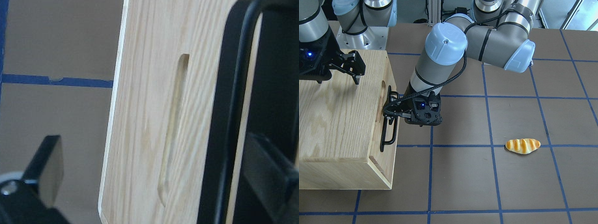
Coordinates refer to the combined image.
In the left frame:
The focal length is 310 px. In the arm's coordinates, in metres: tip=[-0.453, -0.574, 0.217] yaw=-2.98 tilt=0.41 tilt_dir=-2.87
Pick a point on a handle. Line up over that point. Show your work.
Handle: at (230, 109)
Where the gripper would land: (71, 76)
Gap right in the picture ≈ 0.023 m
Gap up in the picture ≈ 0.023 m, ignoring height (the point only appears below the landing spot because of the viewpoint)
Picture right, in the arm's axes = (cos(yaw), sin(yaw)) = (cos(-2.98), sin(-2.98)) = (-0.987, -0.161)
Picture up, in the arm's axes = (-sin(yaw), cos(yaw)) = (0.161, -0.987)
Move = gap right × picture right + gap up × picture up = 0.023 × (-0.987, -0.161) + 0.023 × (0.161, -0.987) = (-0.019, -0.026) m
Goal = tip + move = (-0.453, -0.574) + (-0.019, -0.026) = (-0.472, -0.600) m
Distance to move = √((-0.019)² + (-0.026)²) = 0.032 m
Lined up before the move (within 0.02 m)? 0.032 ≥ 0.02, so no
